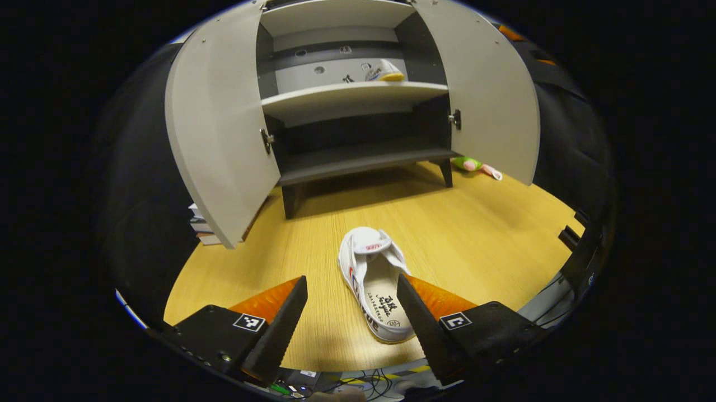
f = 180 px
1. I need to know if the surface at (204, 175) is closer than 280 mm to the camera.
Yes.
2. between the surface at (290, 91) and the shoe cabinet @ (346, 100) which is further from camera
The surface at (290, 91).
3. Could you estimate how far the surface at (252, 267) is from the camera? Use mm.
294 mm.
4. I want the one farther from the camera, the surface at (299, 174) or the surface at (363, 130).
The surface at (363, 130).
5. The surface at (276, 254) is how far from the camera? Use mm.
328 mm.
